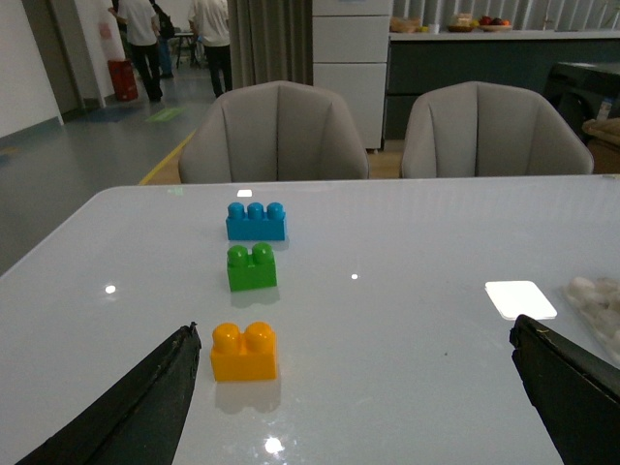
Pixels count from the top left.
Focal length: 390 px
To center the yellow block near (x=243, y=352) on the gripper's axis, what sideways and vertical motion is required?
Left by 7.3 cm / down by 21.6 cm
